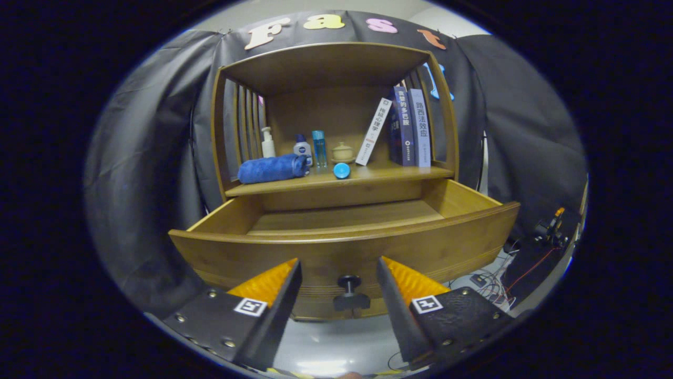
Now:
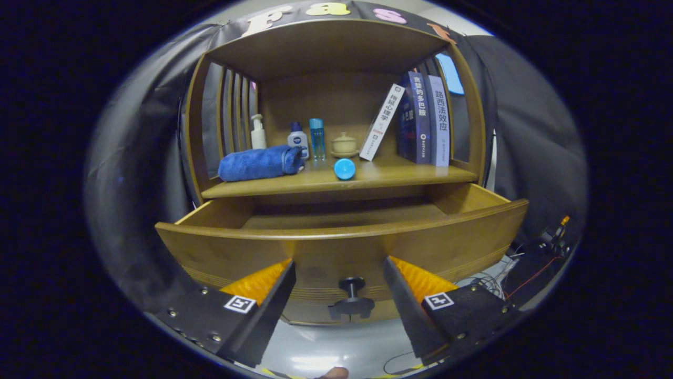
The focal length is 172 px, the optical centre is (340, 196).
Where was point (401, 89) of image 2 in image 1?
[389, 102]
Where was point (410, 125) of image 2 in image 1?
[397, 133]
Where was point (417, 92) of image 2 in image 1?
[401, 104]
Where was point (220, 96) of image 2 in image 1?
[235, 111]
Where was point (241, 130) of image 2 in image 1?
[253, 140]
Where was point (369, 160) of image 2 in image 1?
[363, 165]
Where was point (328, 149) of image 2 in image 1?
[329, 157]
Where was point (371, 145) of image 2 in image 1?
[365, 152]
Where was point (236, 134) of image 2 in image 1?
[249, 144]
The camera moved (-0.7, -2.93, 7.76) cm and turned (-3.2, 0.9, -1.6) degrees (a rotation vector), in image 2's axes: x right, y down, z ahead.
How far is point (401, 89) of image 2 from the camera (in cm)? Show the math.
Match in image 1: (389, 102)
Lens distortion: too large to triangulate
Estimated depth ≈ 33.2 cm
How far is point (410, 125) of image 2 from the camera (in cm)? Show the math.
Match in image 1: (397, 133)
Lens distortion: too large to triangulate
Estimated depth ≈ 36.0 cm
